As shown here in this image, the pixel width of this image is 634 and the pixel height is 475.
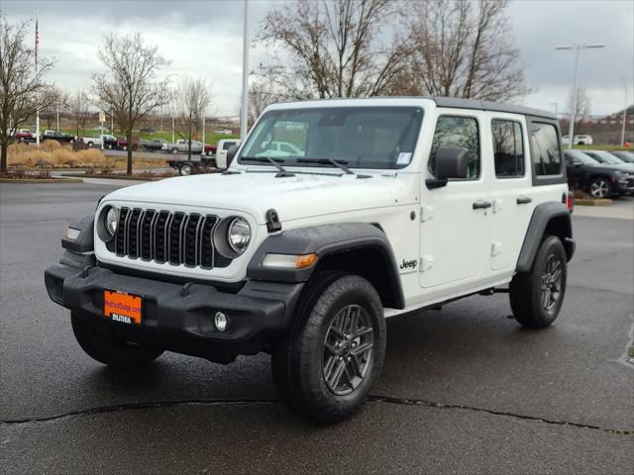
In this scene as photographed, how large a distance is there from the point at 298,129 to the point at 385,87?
65.7ft

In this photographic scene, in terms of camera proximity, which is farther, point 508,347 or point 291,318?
point 508,347

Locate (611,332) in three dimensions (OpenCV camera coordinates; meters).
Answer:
(2.69, 0.86, 6.33)

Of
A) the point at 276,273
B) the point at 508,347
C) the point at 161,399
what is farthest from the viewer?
the point at 508,347

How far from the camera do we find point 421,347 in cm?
564

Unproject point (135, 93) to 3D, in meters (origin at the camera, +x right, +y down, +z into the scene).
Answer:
(-7.84, -6.22, 29.94)

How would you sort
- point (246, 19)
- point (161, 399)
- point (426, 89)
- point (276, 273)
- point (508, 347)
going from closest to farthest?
point (276, 273)
point (161, 399)
point (508, 347)
point (246, 19)
point (426, 89)

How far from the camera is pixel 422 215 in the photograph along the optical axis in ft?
15.0

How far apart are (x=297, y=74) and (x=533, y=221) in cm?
1938

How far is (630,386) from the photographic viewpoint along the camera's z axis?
484 centimetres

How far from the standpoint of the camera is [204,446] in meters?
3.65

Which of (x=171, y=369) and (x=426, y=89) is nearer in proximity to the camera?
(x=171, y=369)

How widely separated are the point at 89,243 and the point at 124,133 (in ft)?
94.1

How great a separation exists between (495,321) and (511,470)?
3.26 meters

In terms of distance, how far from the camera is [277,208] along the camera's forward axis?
365 centimetres

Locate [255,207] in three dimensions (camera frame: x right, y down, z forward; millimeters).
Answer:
(-321, -157, 3594)

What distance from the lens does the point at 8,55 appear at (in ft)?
85.1

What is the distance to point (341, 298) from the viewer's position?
12.5 feet

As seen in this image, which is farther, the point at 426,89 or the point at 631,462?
the point at 426,89

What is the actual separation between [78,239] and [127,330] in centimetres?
84

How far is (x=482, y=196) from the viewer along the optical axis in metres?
5.21

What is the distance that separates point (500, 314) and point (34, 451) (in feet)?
15.5

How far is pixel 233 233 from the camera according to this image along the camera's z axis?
368 centimetres
